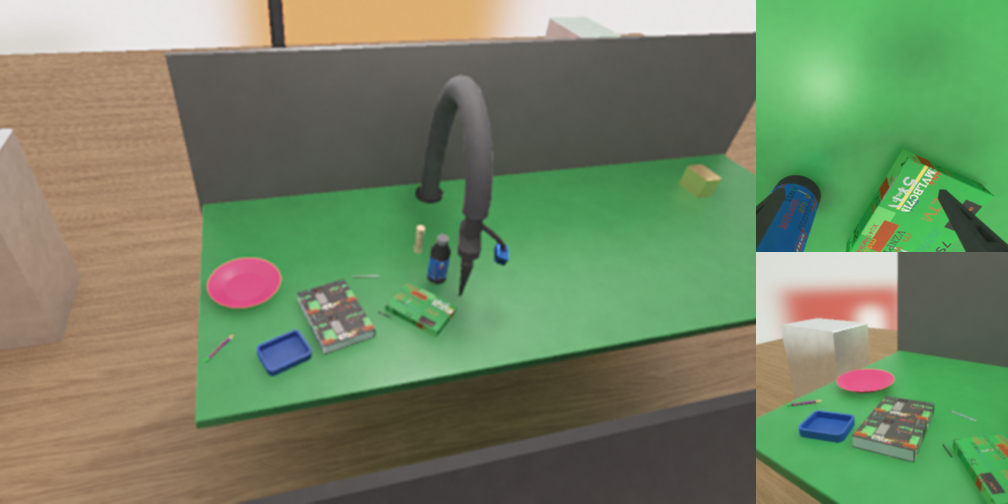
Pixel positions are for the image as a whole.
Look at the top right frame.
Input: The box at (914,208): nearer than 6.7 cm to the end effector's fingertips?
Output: No
